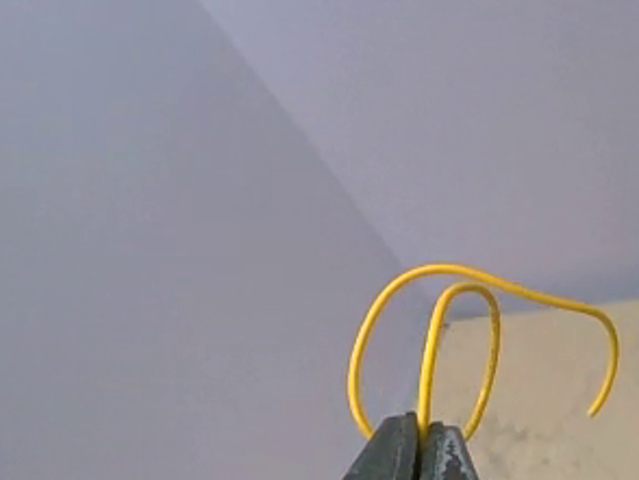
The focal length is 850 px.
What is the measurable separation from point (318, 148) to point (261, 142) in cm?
8.2

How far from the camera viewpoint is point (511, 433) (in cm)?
87.4

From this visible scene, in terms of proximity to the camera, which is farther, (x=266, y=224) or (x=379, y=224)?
(x=379, y=224)

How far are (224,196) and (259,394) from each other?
209 millimetres

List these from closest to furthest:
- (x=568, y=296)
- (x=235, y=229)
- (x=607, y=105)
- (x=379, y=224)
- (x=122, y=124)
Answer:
(x=607, y=105)
(x=122, y=124)
(x=235, y=229)
(x=568, y=296)
(x=379, y=224)

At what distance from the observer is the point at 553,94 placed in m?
0.81

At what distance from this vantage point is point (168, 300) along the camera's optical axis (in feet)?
2.77

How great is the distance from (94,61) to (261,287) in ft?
0.90

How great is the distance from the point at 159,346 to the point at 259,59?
0.34 meters

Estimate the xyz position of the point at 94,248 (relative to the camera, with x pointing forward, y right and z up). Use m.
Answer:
(0.803, -0.197, -0.009)

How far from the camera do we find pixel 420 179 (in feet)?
3.21

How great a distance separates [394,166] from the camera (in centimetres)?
98.3

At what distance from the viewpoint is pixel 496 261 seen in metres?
1.01

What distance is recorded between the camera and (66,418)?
2.477 feet

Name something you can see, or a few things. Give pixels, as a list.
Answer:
- cable [496, 344]

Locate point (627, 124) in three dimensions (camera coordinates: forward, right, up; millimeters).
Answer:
(795, 297, 113)

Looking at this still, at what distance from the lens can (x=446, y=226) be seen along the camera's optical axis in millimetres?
1013
